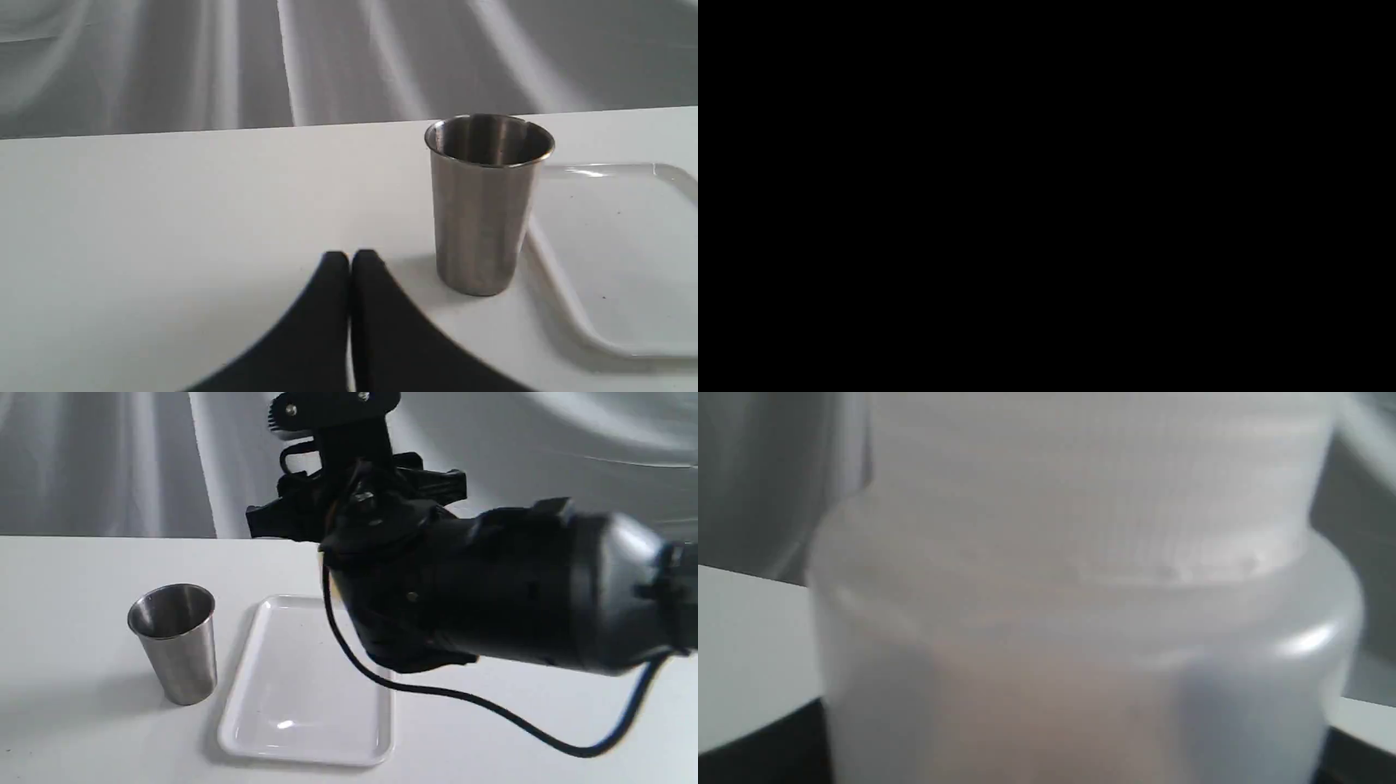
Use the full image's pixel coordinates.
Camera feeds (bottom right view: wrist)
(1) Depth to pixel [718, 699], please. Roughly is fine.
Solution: Roughly 42 cm from the viewpoint.
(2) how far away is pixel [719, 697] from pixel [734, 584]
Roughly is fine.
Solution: Straight line: 16 cm.
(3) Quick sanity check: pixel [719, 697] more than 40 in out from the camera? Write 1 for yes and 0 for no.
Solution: 0
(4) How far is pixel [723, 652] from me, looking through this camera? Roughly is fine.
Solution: It's 46 cm away.
